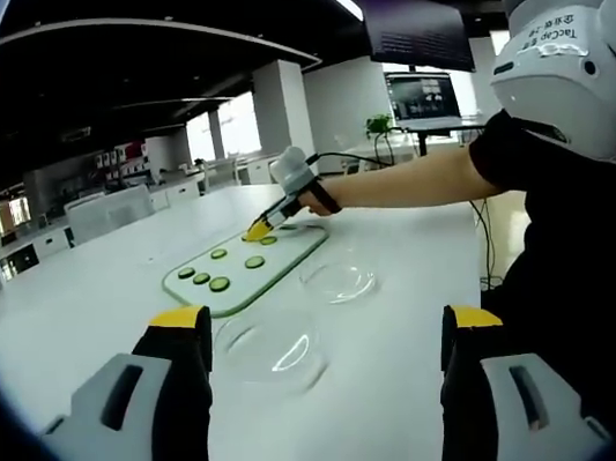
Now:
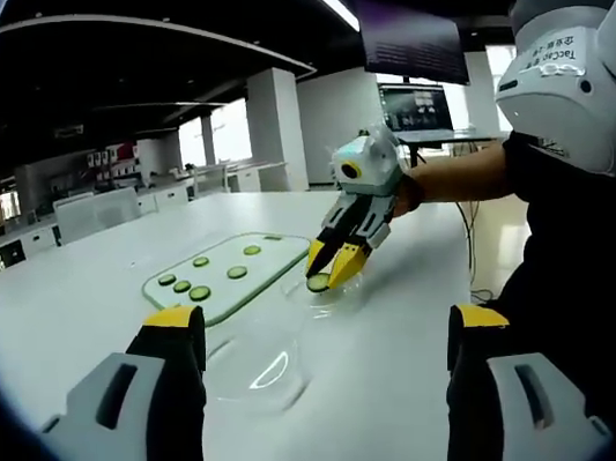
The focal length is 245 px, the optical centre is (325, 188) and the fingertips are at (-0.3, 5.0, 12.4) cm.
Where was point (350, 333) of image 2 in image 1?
[367, 316]
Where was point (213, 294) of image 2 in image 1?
[232, 284]
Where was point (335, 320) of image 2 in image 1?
[353, 304]
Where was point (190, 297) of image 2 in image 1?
[210, 288]
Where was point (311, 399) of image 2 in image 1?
[330, 380]
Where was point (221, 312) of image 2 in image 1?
[241, 301]
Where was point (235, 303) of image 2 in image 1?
[254, 291]
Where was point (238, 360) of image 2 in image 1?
[260, 345]
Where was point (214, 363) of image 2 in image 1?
[237, 348]
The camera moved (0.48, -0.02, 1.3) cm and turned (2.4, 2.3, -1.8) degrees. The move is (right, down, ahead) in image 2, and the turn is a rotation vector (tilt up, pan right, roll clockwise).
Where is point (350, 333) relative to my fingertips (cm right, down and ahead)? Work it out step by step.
In image 1: (367, 316)
Lens distortion: too large to triangulate
Estimated depth: about 21.1 cm
Right of the camera: about 2.5 cm
Down from the camera: about 14.3 cm
From the fingertips = (right, down, depth) - fingertips = (2.5, 14.3, 21.1) - (-0.3, 5.0, 12.4) = (2.8, 9.3, 8.7) cm
Between the fingers? no
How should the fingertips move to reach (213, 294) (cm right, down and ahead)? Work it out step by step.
In image 1: (232, 284)
Lens distortion: too large to triangulate
Estimated depth: about 28.9 cm
Right of the camera: about -15.5 cm
Down from the camera: about 14.5 cm
From the fingertips = (right, down, depth) - fingertips = (-15.5, 14.5, 28.9) - (-0.3, 5.0, 12.4) = (-15.2, 9.5, 16.5) cm
Between the fingers? no
